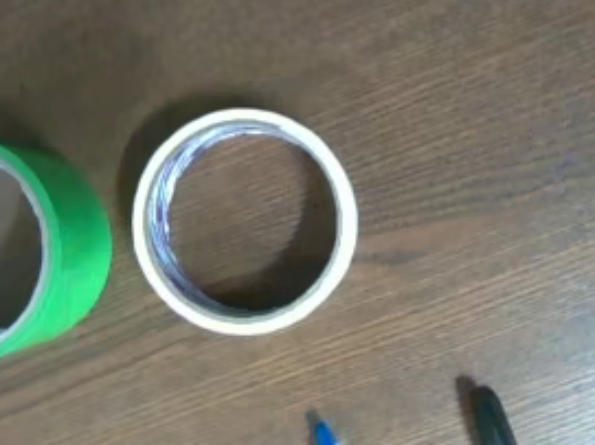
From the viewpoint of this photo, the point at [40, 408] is 0.323 m away.
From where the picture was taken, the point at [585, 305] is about 0.293 m away.
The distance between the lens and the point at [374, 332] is 0.304 m.
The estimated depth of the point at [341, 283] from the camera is 0.306 m.
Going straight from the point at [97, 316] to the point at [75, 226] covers 0.053 m.
